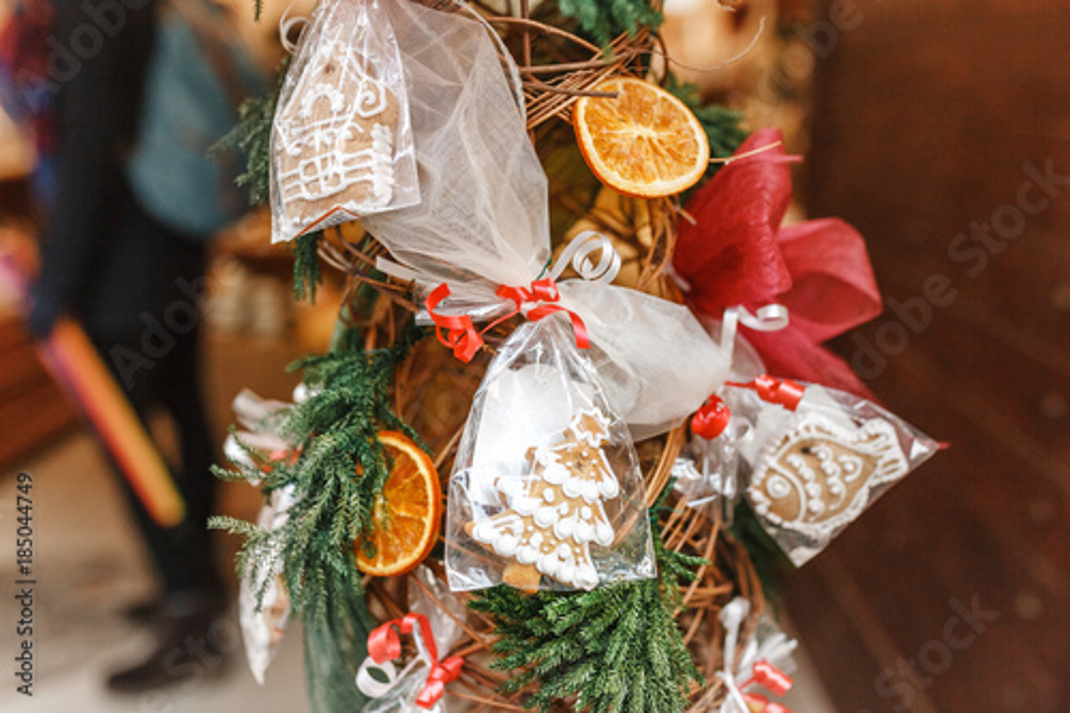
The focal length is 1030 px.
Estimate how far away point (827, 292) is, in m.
0.613
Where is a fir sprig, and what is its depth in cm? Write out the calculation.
Pixel: (326, 478)
Edge pixels: (294, 607), (369, 352)
Apparent size = √((369 - 294)² + (607 - 352)²) = 266 px
Physical size ≈ 13.4 cm
Depth = focal length · physical size / apparent size = 1030 · 13.4 / 266 = 51.9 cm
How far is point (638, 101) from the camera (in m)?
0.515
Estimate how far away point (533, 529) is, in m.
0.468
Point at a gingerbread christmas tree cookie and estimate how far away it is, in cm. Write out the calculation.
Pixel: (555, 510)
Edge pixels: (518, 587), (602, 414)
Apparent size = √((602 - 518)² + (587 - 414)²) = 192 px
Physical size ≈ 8.7 cm
Depth = focal length · physical size / apparent size = 1030 · 8.7 / 192 = 46.7 cm
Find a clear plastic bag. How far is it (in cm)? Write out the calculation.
Pixel: (546, 476)
Edge pixels: (538, 322), (551, 587)
Apparent size = √((551 - 538)² + (587 - 322)²) = 265 px
Physical size ≈ 12.3 cm
Depth = focal length · physical size / apparent size = 1030 · 12.3 / 265 = 47.8 cm
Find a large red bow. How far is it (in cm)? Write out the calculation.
Pixel: (777, 264)
Edge pixels: (715, 176), (865, 392)
Apparent size = √((865 - 715)² + (392 - 176)²) = 263 px
Physical size ≈ 14.5 cm
Depth = focal length · physical size / apparent size = 1030 · 14.5 / 263 = 56.8 cm
